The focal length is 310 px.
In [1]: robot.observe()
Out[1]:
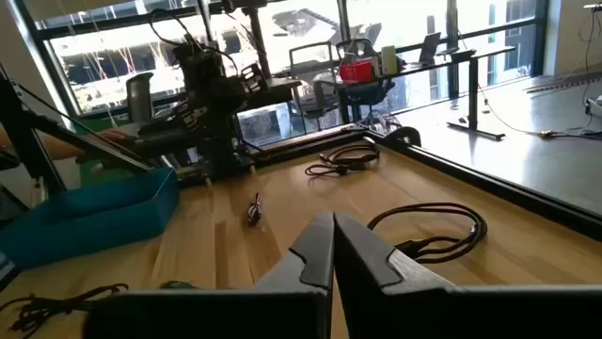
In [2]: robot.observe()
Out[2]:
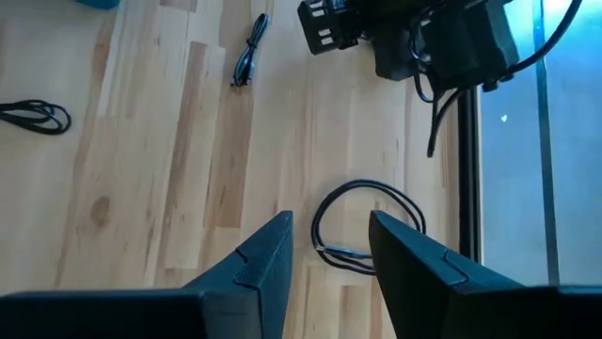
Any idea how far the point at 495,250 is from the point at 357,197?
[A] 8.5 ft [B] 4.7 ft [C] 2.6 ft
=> [B] 4.7 ft
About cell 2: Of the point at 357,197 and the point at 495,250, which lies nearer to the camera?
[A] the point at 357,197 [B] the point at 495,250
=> [A] the point at 357,197
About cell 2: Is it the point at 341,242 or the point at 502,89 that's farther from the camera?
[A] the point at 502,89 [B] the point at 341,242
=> [A] the point at 502,89
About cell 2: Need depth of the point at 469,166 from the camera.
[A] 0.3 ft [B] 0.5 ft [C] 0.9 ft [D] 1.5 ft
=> [D] 1.5 ft
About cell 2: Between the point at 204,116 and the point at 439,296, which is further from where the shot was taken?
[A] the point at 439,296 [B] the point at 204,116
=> [B] the point at 204,116
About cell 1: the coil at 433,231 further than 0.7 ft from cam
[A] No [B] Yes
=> [B] Yes
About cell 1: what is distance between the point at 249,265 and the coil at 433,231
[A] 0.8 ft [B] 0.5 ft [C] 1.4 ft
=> [A] 0.8 ft
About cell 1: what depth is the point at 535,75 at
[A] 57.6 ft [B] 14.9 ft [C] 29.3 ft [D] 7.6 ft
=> [B] 14.9 ft
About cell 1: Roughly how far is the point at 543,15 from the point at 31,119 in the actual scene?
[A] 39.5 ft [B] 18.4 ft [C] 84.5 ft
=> [B] 18.4 ft
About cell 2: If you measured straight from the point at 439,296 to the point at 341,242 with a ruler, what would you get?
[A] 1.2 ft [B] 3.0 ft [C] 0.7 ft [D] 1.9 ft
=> [A] 1.2 ft
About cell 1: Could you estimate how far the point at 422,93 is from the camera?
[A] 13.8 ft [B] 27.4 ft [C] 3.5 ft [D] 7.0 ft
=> [A] 13.8 ft
